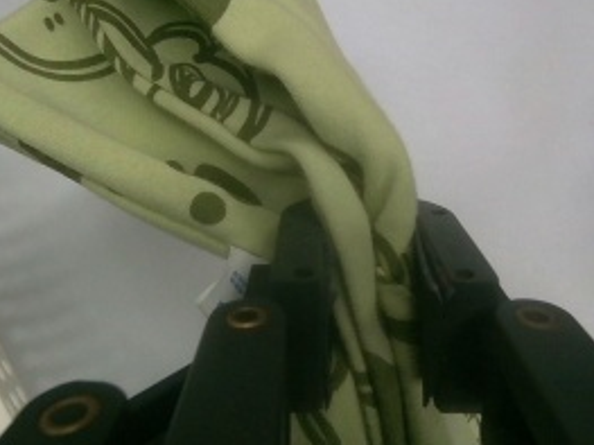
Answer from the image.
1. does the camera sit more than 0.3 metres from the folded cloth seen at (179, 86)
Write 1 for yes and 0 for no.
0
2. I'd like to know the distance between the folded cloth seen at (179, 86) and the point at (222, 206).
0.027 metres.
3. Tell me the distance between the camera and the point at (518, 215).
0.352 metres.
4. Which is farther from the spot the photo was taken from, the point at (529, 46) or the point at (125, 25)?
The point at (529, 46).
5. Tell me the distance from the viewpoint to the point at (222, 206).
0.107 metres.
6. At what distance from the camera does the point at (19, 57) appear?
0.098 metres.
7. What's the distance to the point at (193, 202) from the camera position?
0.103 metres.
